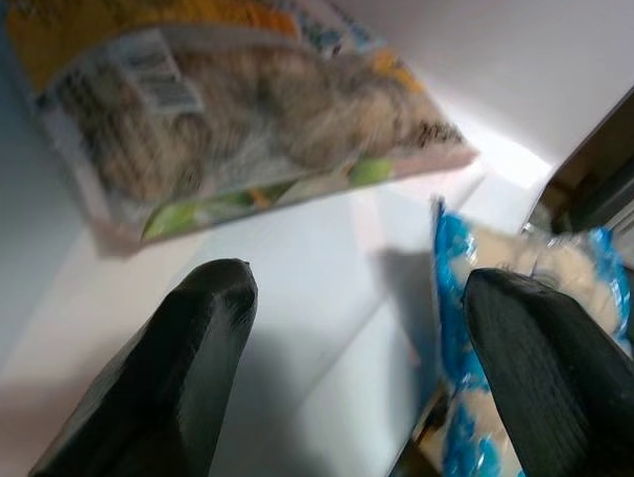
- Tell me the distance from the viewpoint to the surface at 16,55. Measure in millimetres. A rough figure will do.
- about 142 mm
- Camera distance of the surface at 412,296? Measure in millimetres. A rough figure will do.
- about 147 mm
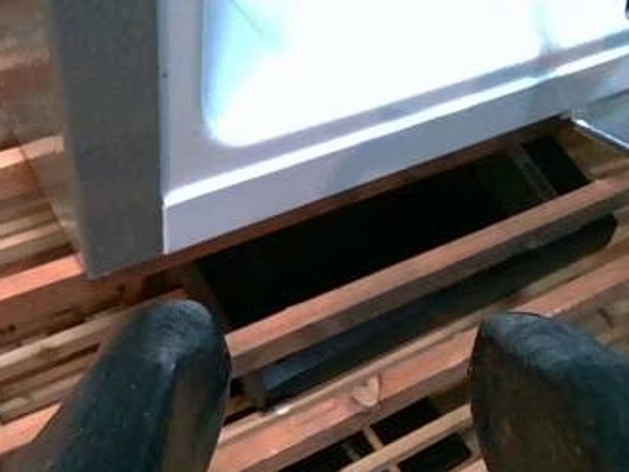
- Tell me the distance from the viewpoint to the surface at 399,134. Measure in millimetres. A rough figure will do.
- about 239 mm
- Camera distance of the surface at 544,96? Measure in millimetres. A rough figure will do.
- about 268 mm
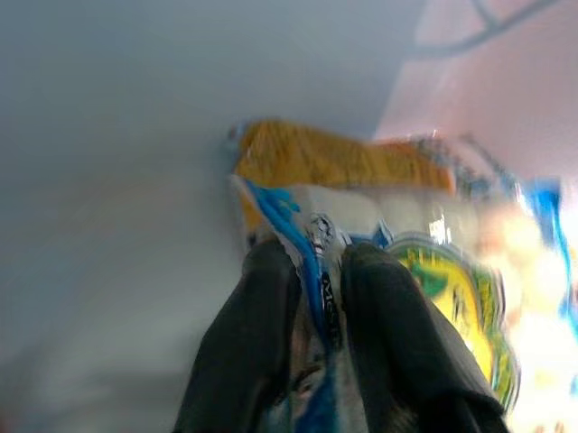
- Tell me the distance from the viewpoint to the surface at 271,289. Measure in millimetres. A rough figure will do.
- about 71 mm
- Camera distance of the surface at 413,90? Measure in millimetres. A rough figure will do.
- about 212 mm
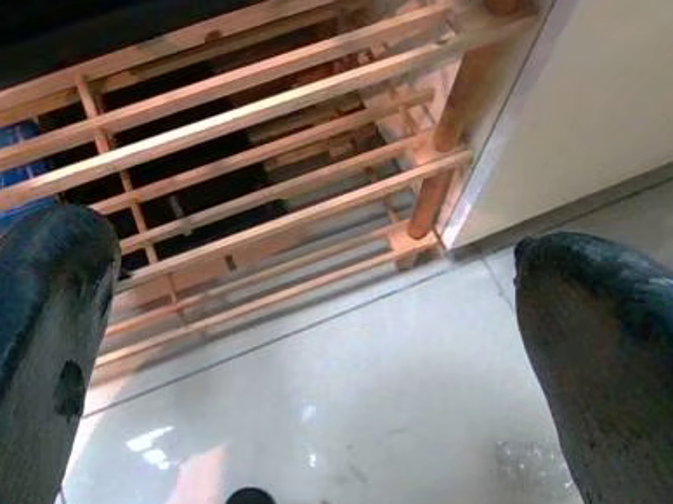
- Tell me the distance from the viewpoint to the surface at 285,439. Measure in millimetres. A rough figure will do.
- about 792 mm
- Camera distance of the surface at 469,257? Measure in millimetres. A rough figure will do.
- about 855 mm
